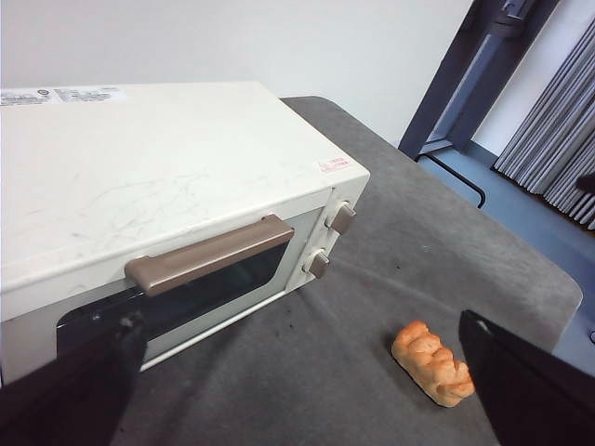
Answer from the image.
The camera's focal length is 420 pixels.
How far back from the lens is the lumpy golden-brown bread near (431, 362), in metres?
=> 0.499
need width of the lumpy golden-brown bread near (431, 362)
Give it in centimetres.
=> 5.9
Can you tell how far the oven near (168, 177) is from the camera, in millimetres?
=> 334
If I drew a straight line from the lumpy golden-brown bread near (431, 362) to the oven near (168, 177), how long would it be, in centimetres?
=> 36.6
